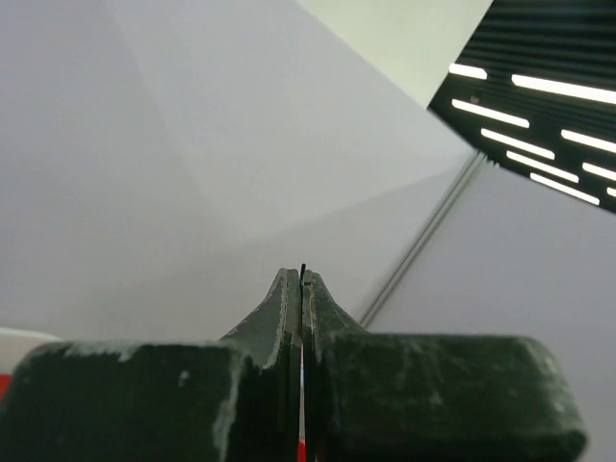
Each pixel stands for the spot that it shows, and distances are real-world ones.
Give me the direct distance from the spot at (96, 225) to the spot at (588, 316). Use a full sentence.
The estimated distance from the spot at (588, 316) to the spot at (96, 225) is 106.0 centimetres.

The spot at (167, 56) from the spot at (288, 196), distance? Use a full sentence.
Measured point to point, the spot at (167, 56) and the spot at (288, 196) are 39.6 centimetres apart.

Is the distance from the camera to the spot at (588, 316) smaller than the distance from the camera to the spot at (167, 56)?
No.

